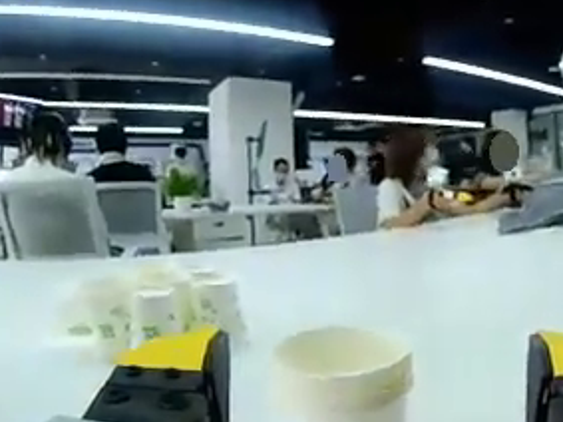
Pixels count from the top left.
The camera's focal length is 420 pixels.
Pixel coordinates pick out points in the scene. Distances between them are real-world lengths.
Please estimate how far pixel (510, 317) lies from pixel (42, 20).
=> ~470 centimetres
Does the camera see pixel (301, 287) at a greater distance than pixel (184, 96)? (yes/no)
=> no
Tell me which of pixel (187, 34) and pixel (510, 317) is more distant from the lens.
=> pixel (187, 34)
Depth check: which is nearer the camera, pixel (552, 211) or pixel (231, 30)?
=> pixel (552, 211)
